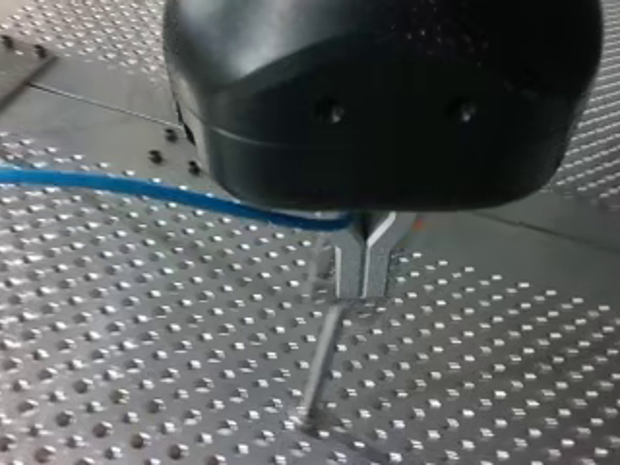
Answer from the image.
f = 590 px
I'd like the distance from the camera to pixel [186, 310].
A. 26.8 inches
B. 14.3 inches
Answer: B. 14.3 inches
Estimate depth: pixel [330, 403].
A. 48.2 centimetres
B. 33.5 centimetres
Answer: B. 33.5 centimetres
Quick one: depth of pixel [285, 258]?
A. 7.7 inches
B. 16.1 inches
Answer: B. 16.1 inches
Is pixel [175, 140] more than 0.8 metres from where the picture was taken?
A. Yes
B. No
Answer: B. No
